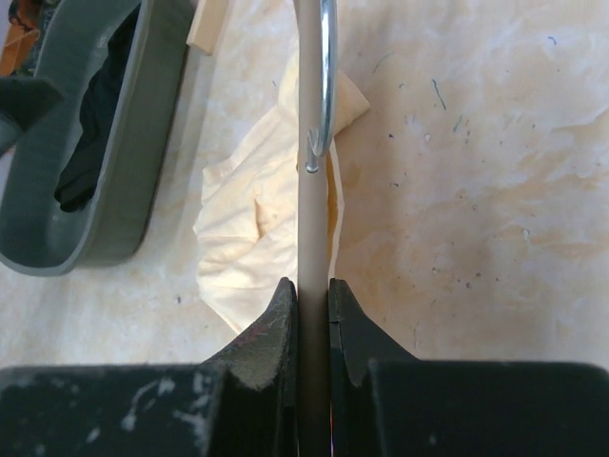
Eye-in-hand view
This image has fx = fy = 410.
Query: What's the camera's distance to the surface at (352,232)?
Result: 27.1 cm
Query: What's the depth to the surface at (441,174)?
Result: 24.0 cm
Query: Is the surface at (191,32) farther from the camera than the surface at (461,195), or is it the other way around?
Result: the surface at (191,32)
